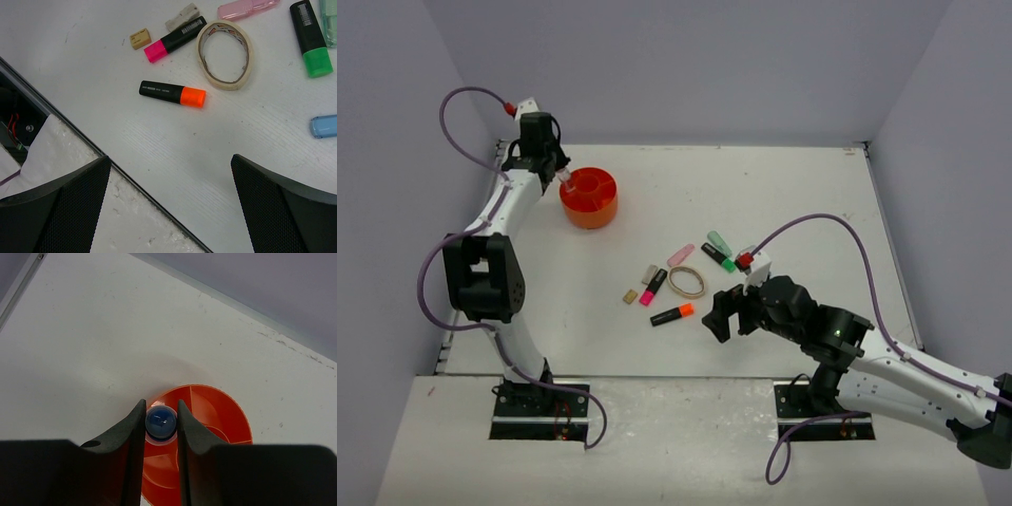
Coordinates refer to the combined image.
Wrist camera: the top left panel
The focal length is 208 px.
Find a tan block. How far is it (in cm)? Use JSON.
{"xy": [139, 38], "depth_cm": 34.0}
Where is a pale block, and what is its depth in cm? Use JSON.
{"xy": [183, 15], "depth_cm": 32.2}
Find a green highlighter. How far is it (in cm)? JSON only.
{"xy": [311, 36], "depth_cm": 25.8}
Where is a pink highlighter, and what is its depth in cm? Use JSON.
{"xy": [176, 38], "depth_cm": 31.7}
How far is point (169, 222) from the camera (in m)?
0.296
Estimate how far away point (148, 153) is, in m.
0.323
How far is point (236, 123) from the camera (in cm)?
28.8
